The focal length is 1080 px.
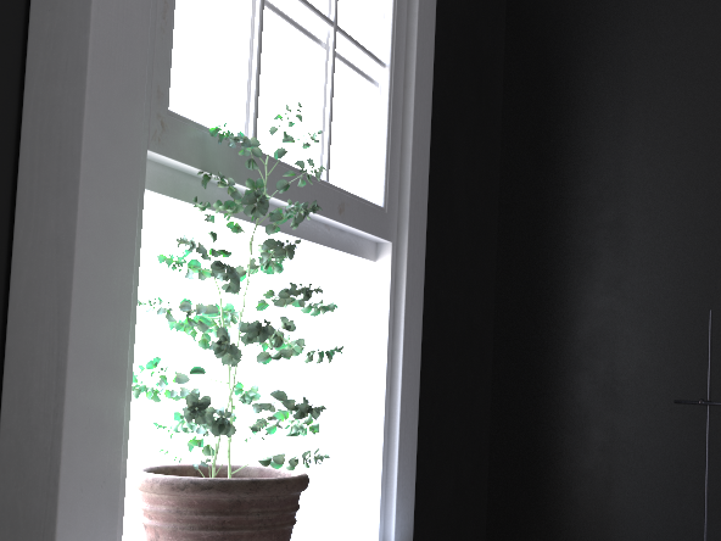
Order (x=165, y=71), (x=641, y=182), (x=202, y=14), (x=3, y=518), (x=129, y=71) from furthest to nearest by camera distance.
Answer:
1. (x=641, y=182)
2. (x=202, y=14)
3. (x=165, y=71)
4. (x=129, y=71)
5. (x=3, y=518)

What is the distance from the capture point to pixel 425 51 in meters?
3.64

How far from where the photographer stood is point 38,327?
1.96 metres

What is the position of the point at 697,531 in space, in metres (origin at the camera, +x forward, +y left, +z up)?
(4.52, -1.45, -1.13)

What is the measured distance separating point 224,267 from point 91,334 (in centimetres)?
31

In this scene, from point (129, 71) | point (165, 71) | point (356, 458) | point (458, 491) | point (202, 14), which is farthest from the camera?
point (458, 491)

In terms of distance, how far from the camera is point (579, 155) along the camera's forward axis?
16.1 ft

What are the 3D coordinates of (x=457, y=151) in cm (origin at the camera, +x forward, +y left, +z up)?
(444, -40, 49)

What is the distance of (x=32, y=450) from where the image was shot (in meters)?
1.93

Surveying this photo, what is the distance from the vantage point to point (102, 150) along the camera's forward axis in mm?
2014

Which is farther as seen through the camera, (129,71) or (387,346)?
(387,346)

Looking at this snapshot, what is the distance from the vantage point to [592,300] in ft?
15.8

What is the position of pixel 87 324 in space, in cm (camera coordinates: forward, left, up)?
(197, 48, -10)

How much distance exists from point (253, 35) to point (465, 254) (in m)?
2.09

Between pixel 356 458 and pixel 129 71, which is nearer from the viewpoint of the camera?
pixel 129 71

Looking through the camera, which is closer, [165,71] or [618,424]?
[165,71]

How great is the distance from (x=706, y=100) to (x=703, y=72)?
0.42ft

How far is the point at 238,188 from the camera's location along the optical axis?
2.58 metres

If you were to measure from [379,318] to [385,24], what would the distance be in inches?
36.6

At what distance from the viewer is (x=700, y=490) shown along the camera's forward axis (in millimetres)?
4533

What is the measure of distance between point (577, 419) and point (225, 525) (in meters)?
2.87

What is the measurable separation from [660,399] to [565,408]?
0.43 metres

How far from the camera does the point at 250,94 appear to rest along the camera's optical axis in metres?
2.64
